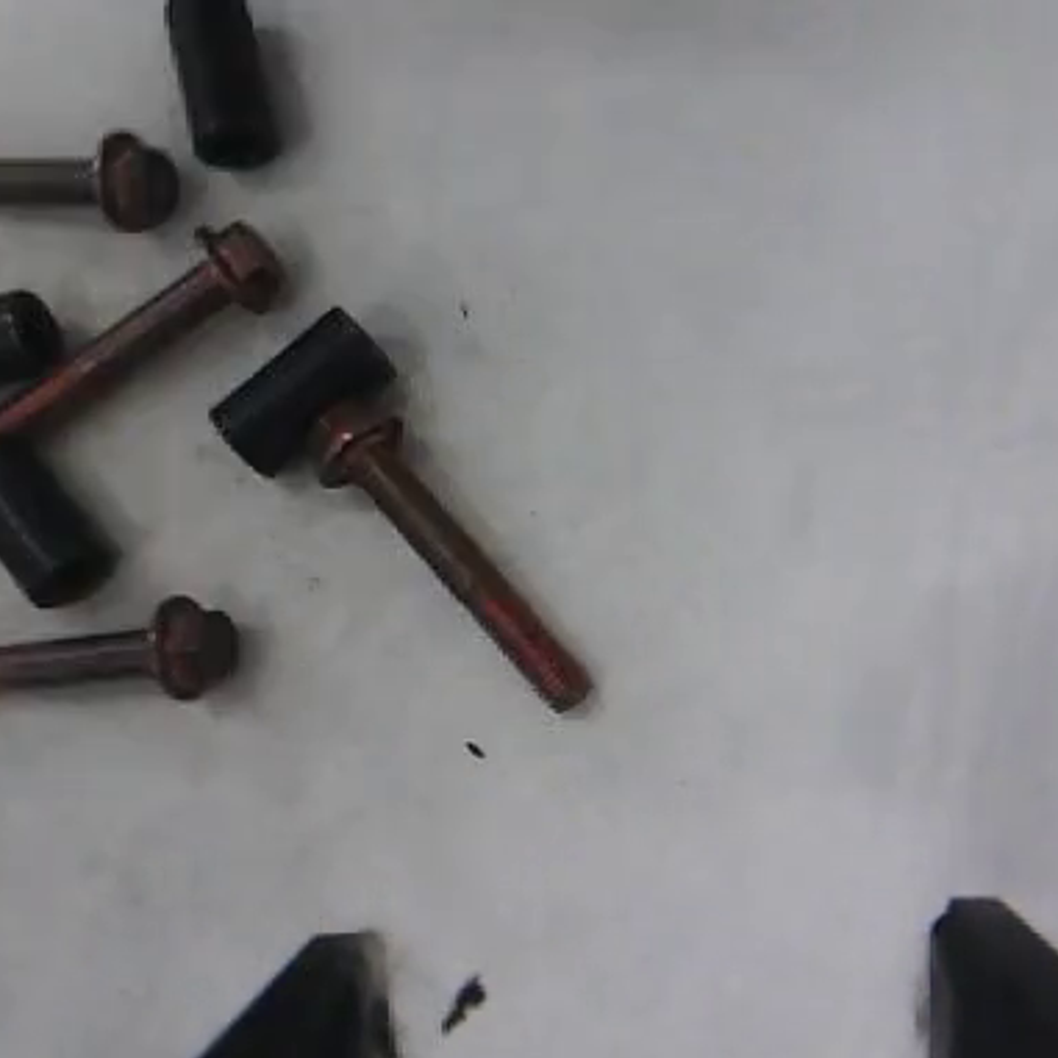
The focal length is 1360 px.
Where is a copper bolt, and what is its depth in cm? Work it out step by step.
Position in the image: (356, 437)
Opposite edges: (323, 414), (588, 672)
Size in the image = √((588 − 323)² + (672 − 414)²) = 370 px
True size ≈ 7.2 cm
Distance = focal length × true size / size in the image = 1360 × 7.2 / 370 = 26.5 cm
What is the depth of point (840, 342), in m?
0.26
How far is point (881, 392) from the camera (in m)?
0.26
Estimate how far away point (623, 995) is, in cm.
25.0
